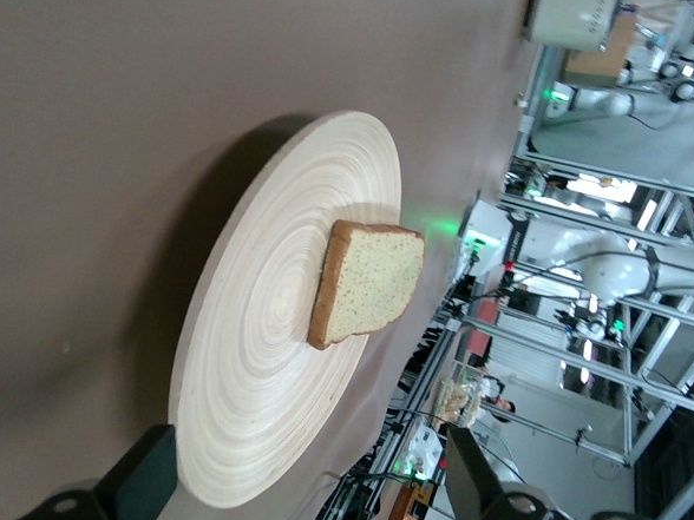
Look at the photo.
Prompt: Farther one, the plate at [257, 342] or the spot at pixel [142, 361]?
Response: the plate at [257, 342]

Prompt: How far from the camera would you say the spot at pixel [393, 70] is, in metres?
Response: 0.440 metres

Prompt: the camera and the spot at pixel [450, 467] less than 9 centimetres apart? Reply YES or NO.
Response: NO

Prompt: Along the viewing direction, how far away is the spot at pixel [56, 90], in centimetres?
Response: 16.2 centimetres

